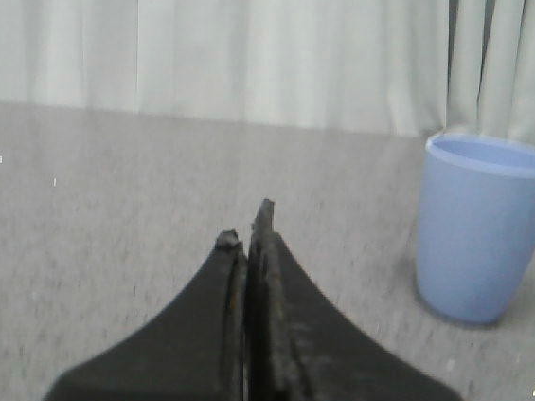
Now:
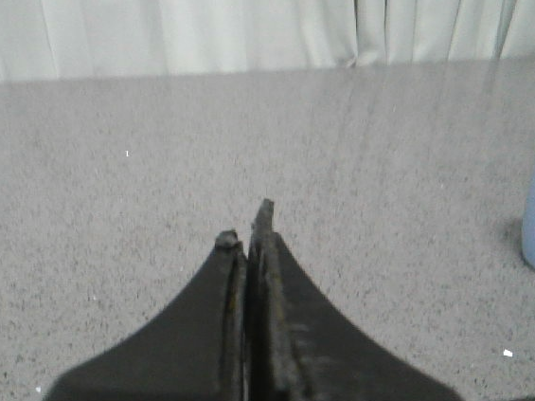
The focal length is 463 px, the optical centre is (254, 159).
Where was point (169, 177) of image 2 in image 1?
[238, 197]
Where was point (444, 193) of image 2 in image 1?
out of view
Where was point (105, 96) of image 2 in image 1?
[180, 129]
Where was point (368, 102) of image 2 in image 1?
hidden
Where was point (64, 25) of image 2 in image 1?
[154, 60]
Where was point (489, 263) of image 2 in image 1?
out of view
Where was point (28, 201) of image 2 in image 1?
[87, 195]
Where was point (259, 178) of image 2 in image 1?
[339, 212]
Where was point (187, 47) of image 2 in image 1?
[268, 97]
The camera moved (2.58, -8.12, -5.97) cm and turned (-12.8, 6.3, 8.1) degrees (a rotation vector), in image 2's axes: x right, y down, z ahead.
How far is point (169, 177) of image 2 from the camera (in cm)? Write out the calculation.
In image 1: (238, 197)
Lens distortion: small
Without the rotation = (238, 197) rotated by (12.8, -6.3, -8.1) degrees = (185, 99)
Parallax in y = 99 - 177 = -78 px
Pixels from centre = 99 - 159 = -60 px
Depth = (focal length · move down - pixels from centre · move ahead) / parallax = (463 · (-8.12) - (-60) · (-5.97)) / (-78) = (-3759.56 - 358.2) / (-78) = -4117.76 / (-78) = 52.8 cm
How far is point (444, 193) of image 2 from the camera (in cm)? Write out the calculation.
In image 1: out of view, so can't triangulate
Depth ≈ 49.3 cm
